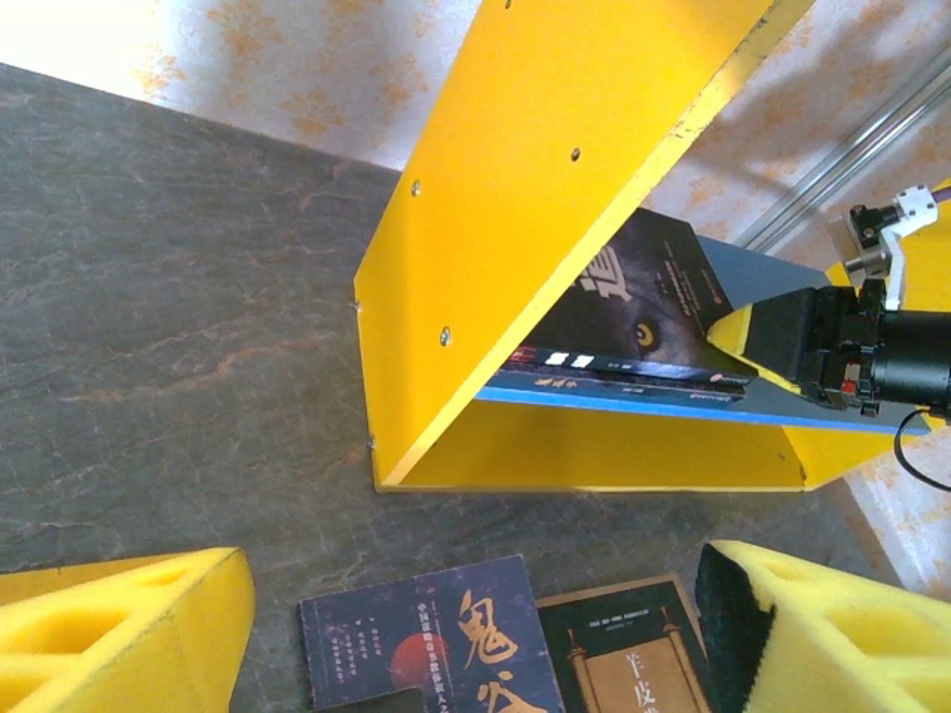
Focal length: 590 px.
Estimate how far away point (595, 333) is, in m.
0.344
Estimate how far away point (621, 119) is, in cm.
21.9
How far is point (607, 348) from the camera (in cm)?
34.2
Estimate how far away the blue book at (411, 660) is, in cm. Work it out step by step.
True size ≈ 14.5 cm
Endpoints: (311, 681), (541, 633)
Size in pixels = sqrt((541 - 311)^2 + (681 - 633)^2) = 235 px
Depth = focal length * true size / size in pixels = 590 * 14.5 / 235 = 36.4 cm
